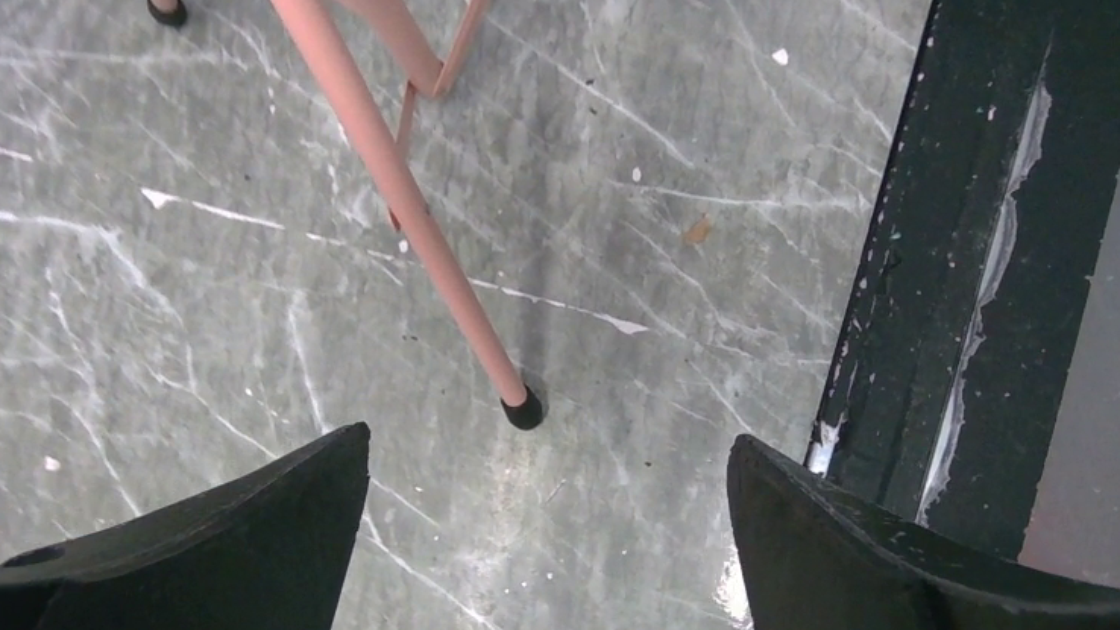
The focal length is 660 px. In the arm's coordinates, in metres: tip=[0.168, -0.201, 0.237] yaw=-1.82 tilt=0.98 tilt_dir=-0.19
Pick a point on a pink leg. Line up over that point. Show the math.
Pink leg: at (372, 126)
Where the gripper would land: (602, 432)
Gap right in the picture ≈ -0.066 m
Gap up in the picture ≈ 0.100 m
Picture right, in the arm's axes = (cos(yaw), sin(yaw)) = (cos(-1.82), sin(-1.82)) = (-0.247, -0.969)
Picture up, in the arm's axes = (-sin(yaw), cos(yaw)) = (0.969, -0.247)
Move = gap right × picture right + gap up × picture up = -0.066 × (-0.247, -0.969) + 0.100 × (0.969, -0.247) = (0.113, 0.039) m
Goal = tip + move = (0.168, -0.201) + (0.113, 0.039) = (0.281, -0.162) m
Length of the move = √(0.113² + 0.039²) = 0.120 m
Lined up before moving (within 0.02 m)? 0.120 ≥ 0.02, so no
